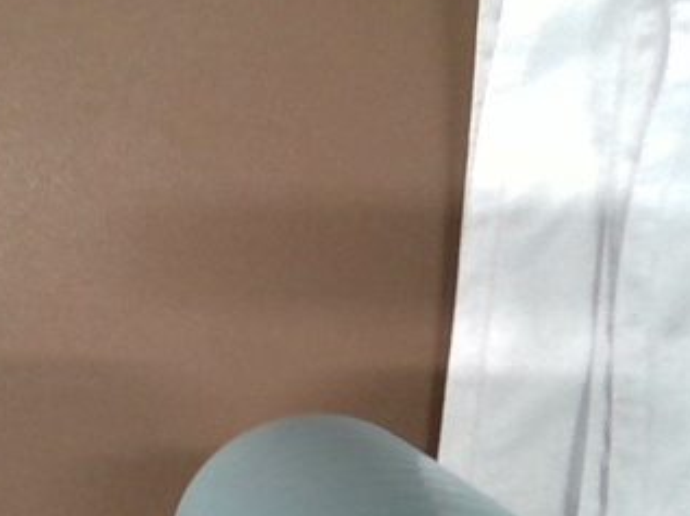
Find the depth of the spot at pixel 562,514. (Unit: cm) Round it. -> The spot at pixel 562,514 sits about 25cm away.
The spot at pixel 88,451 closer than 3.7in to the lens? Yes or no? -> No
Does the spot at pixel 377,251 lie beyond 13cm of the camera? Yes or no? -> Yes
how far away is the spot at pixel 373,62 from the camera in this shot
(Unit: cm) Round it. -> About 24cm from the camera.
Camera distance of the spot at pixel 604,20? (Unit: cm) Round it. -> Around 25cm.
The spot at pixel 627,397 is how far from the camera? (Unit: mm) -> The depth is 255mm.
